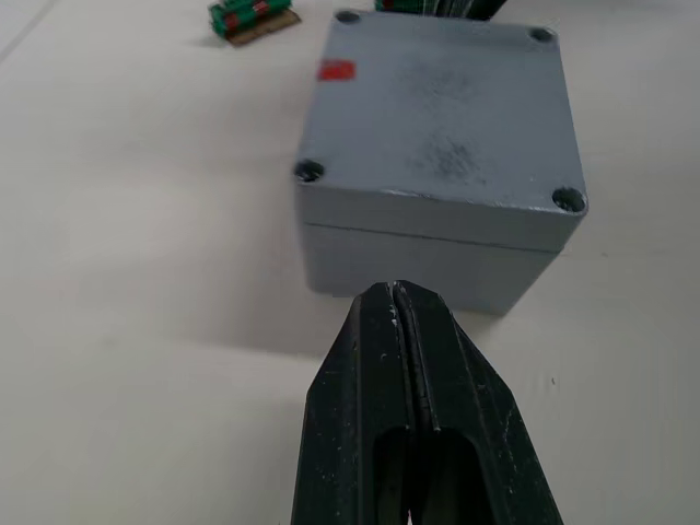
Q1. Guess how far pixel (x=266, y=427) is from the lens. Measure in inches. Just the number.
A1. 4.7

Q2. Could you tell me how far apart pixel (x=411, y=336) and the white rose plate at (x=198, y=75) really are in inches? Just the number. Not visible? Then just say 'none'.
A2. none

Q3. Would you say pixel (x=356, y=156) lies more than 9.4 inches from where the camera is?
A3. No

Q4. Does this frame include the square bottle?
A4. No

